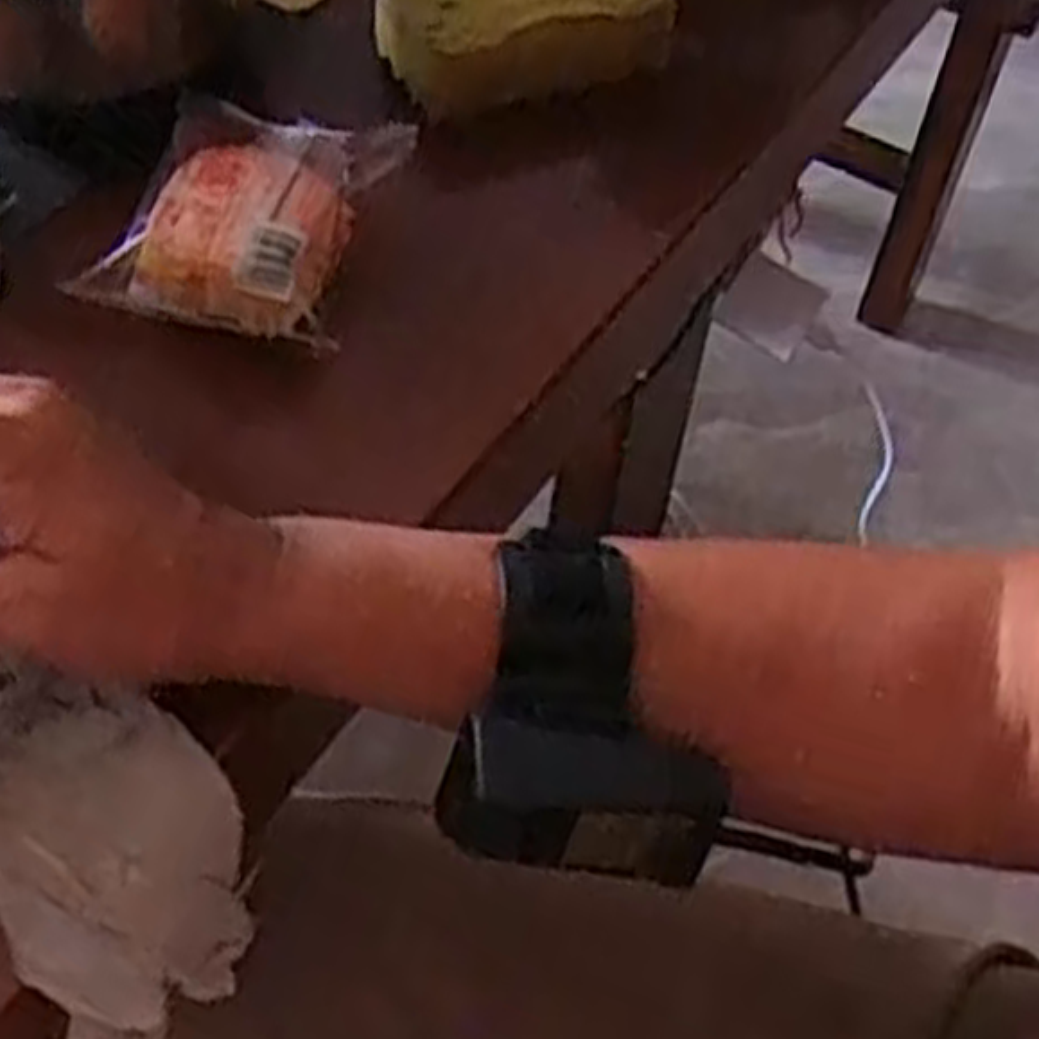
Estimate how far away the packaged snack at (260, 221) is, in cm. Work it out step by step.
Endpoints: (60, 288), (333, 341)
Physical size ≈ 9.8 cm
Size in pixels = √((333 − 60)² + (341 − 288)²) = 278 px
Focal length ≈ 1410 px
Distance = focal length × physical size / size in pixels = 1410 × 9.8 / 278 = 49.7 cm
